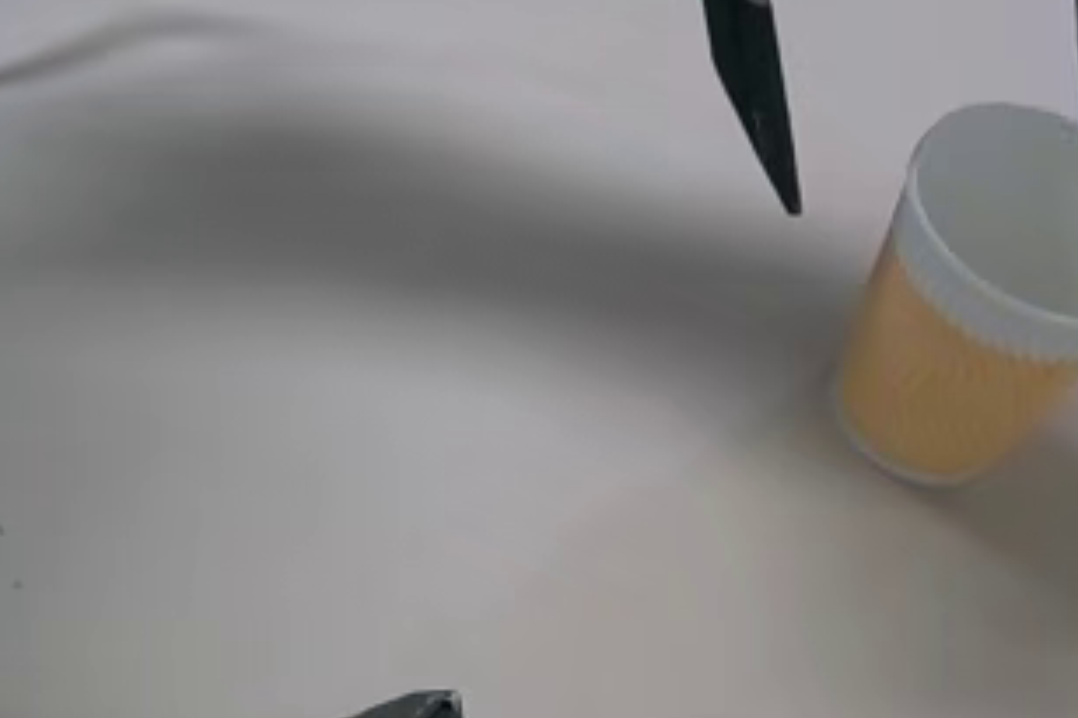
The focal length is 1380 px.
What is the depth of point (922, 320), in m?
0.338
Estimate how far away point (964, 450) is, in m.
0.368
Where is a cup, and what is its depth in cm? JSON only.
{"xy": [1030, 250], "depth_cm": 35.6}
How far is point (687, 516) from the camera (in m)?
0.361
